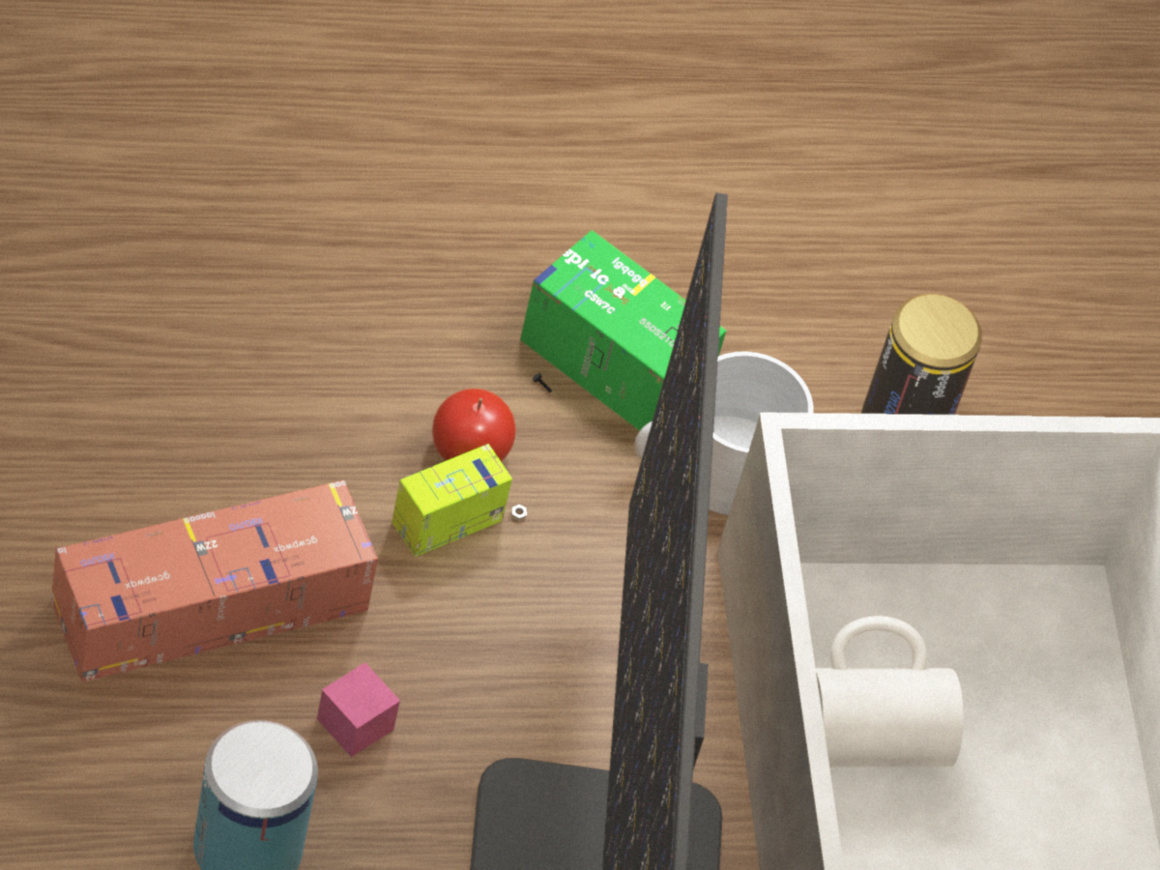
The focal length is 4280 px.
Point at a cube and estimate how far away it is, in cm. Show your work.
Location: (358, 710)
Edges: (334, 682), (382, 737)
Size in pixels = √((382 − 334)² + (737 − 682)²) = 73 px
Real size ≈ 5.2 cm
Depth = focal length × real size / size in pixels = 4280 × 5.2 / 73 = 304.9 cm
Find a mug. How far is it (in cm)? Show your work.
Location: (889, 706)
Edges: (888, 618), (888, 766)
Size in pixels = 766 − 618 = 148 px
Real size ≈ 10.2 cm
Depth = focal length × real size / size in pixels = 4280 × 10.2 / 148 = 295.0 cm
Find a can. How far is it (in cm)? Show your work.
Location: (255, 798)
Edges: (201, 790), (311, 806)
Size in pixels = √((311 − 201)² + (806 − 790)²) = 111 px
Real size ≈ 7.3 cm
Depth = focal length × real size / size in pixels = 4280 × 7.3 / 111 = 281.5 cm
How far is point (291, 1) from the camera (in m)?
3.335
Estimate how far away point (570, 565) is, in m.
3.063
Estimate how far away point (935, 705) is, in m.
2.955
